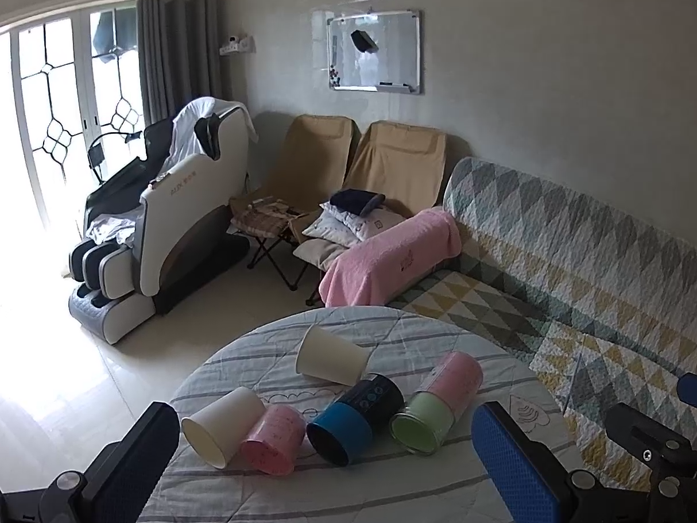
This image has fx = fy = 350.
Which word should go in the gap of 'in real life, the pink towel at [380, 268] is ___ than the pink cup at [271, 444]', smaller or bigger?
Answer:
bigger
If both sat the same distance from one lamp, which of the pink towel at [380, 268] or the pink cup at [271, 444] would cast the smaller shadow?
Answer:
the pink cup
